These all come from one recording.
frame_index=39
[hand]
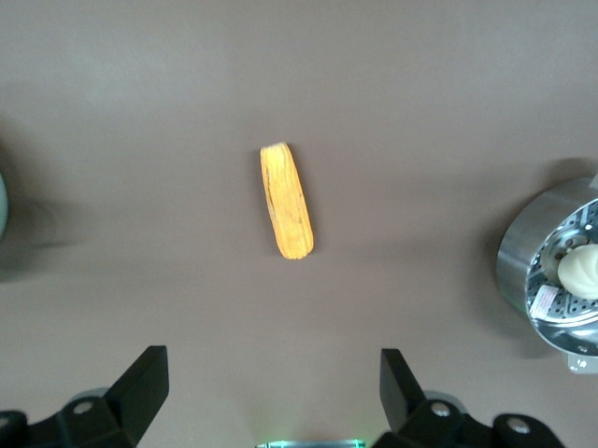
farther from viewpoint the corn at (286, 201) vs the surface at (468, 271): the surface at (468, 271)
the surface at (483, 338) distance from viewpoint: 57.0 cm
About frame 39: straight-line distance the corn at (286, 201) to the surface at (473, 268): 29.7 cm
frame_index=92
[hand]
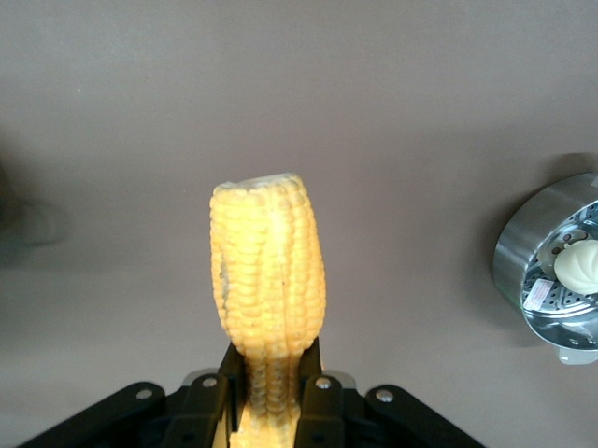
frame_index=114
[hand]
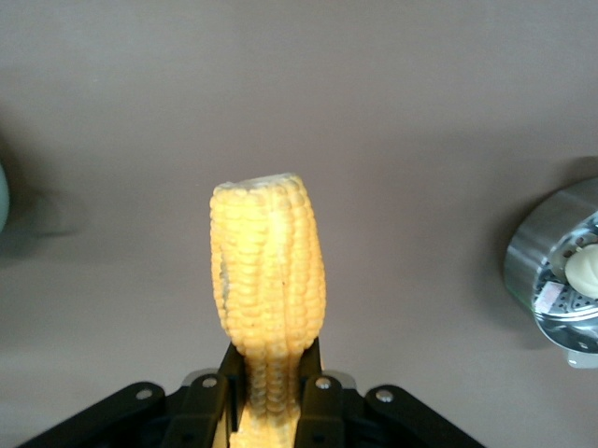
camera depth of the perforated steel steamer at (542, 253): 44.7 cm
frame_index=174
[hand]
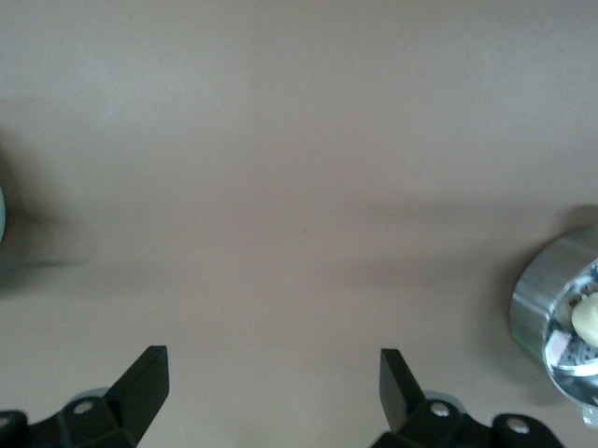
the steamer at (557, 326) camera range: 52.6 cm
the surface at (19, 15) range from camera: 42.4 cm
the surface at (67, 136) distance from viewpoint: 45.8 cm
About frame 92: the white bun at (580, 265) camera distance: 48.8 cm
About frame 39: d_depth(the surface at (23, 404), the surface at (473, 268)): 8.6 cm
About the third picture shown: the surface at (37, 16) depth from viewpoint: 41.3 cm
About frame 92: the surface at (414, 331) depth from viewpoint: 58.2 cm
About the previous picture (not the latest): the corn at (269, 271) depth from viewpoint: 12.3 cm
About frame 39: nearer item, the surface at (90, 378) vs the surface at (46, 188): the surface at (46, 188)
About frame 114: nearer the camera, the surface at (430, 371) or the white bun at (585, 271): the white bun at (585, 271)
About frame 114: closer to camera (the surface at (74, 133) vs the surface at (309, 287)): the surface at (309, 287)
